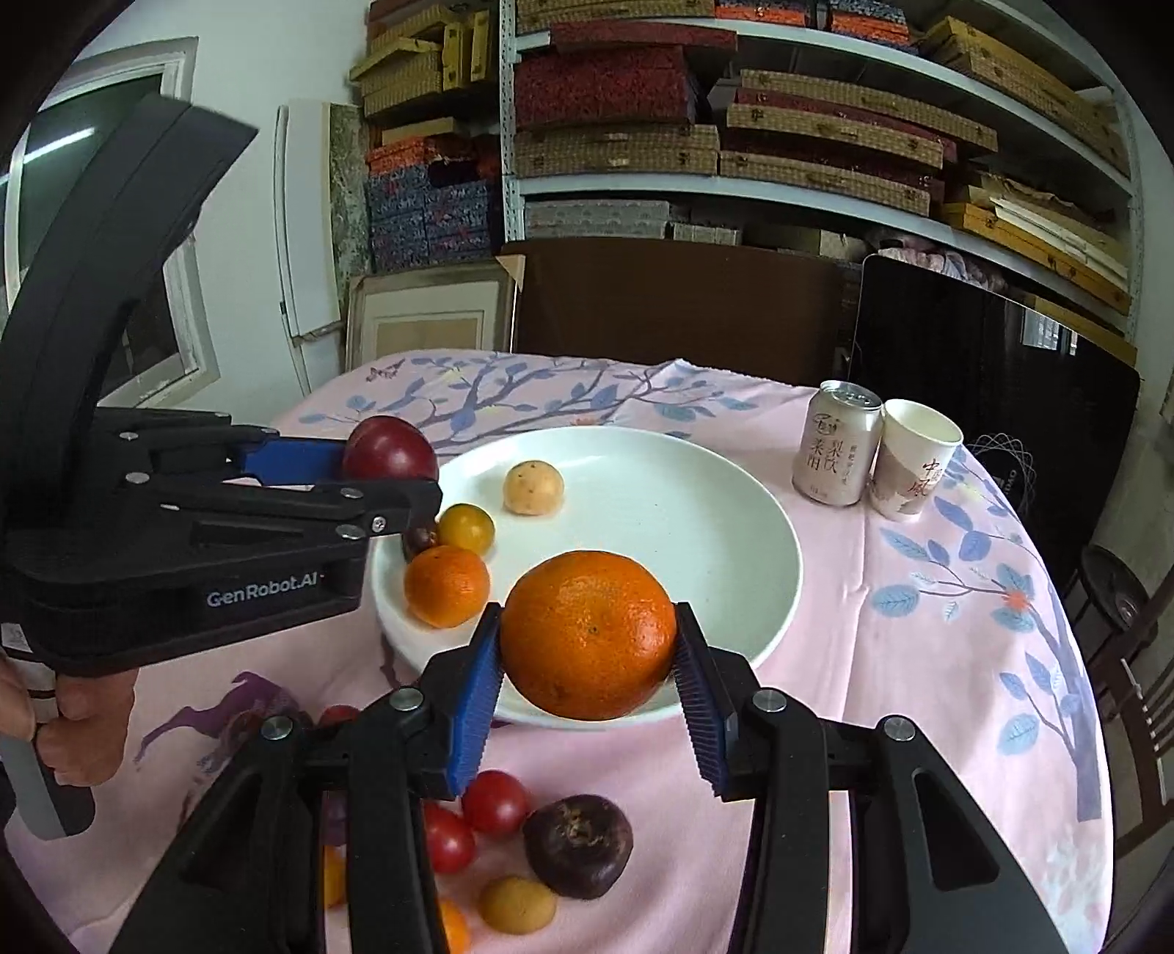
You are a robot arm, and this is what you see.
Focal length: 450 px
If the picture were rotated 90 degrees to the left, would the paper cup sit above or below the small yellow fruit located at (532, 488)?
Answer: above
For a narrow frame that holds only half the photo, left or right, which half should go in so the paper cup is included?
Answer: right
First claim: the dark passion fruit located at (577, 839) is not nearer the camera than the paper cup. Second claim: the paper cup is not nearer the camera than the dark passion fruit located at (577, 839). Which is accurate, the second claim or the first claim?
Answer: the second claim
